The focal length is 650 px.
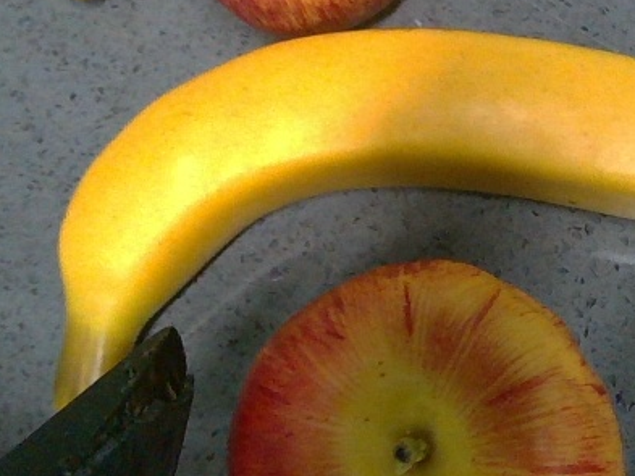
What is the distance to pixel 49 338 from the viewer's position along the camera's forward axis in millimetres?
189

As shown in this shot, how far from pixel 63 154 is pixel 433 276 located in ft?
0.48

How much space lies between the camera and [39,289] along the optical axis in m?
0.19

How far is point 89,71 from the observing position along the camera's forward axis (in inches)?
8.49

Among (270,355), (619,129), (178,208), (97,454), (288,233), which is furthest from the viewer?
(288,233)

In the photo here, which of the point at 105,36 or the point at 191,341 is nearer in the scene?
the point at 191,341

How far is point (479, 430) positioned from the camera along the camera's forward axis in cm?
9.5

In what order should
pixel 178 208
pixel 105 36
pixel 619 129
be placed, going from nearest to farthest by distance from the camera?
pixel 619 129
pixel 178 208
pixel 105 36

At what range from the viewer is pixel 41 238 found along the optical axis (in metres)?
0.20

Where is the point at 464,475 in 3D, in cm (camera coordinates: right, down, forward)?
(2.2, 3.5, 9.5)

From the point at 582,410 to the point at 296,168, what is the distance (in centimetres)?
8.6

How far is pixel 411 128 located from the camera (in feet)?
0.47

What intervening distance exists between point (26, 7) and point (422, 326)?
200 mm

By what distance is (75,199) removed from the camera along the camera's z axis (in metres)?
0.17

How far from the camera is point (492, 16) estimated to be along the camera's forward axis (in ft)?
0.61

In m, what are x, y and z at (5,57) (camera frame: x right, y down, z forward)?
(-0.105, -0.062, 0.226)

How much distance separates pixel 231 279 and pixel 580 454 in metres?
0.11

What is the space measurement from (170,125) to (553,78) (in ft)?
0.30

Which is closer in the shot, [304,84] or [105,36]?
[304,84]

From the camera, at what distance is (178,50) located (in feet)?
0.69

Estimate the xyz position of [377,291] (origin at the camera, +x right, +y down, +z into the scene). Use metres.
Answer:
(0.010, 0.009, 0.106)

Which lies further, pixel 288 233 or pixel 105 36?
pixel 105 36

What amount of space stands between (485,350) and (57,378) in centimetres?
11.6
